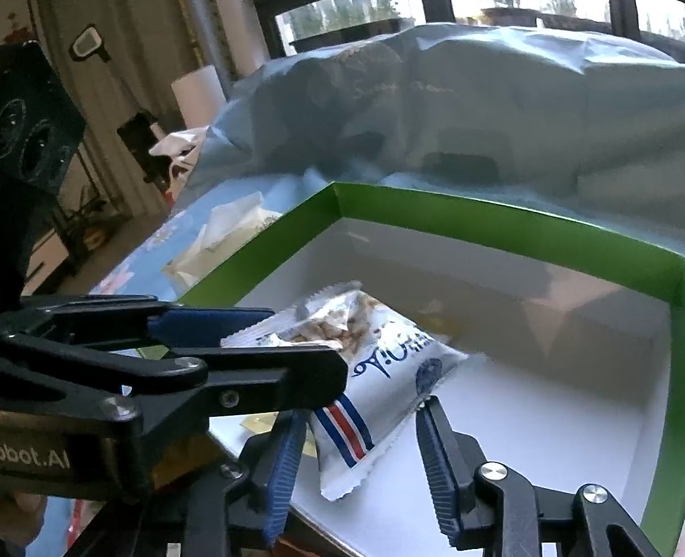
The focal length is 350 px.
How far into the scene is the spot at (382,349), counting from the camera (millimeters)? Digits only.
113
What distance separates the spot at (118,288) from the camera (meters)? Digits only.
0.393
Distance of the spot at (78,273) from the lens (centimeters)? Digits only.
164.4
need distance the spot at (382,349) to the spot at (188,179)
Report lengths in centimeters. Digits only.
67.0
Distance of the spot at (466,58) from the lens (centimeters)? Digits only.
36.8
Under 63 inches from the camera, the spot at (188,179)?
yep
